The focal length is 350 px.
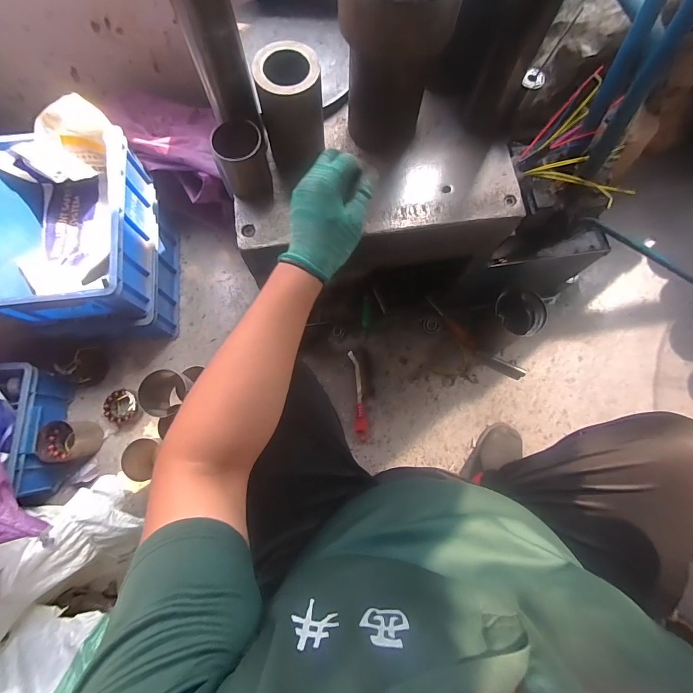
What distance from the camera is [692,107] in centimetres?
102.1

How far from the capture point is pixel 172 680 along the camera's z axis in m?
0.195

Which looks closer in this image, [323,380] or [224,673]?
[224,673]

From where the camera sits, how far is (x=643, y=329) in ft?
3.194

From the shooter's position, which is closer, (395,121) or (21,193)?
(395,121)

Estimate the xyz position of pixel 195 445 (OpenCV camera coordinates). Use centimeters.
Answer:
(-14.0, 9.2, 32.8)

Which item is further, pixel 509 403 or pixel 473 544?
pixel 509 403

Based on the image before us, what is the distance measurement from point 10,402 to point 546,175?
1221 mm

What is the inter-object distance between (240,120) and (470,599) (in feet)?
1.990

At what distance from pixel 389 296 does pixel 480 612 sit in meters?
0.762

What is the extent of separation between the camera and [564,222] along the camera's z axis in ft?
2.253

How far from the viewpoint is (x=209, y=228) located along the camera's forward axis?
105.7 centimetres

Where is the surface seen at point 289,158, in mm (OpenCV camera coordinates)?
(-90, -299, 560)

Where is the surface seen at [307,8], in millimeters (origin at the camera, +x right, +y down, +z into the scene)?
(-68, -598, 623)

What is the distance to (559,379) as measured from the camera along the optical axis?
0.955 meters

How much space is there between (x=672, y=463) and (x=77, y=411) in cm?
121.4

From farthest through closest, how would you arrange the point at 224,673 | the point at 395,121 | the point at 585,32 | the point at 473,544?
the point at 585,32
the point at 395,121
the point at 473,544
the point at 224,673

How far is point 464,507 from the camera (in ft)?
1.262

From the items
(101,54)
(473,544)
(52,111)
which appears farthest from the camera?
(101,54)

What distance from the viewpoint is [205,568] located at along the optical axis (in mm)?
254

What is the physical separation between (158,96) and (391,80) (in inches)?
35.49

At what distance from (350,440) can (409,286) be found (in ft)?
1.416

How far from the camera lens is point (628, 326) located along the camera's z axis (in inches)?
39.14
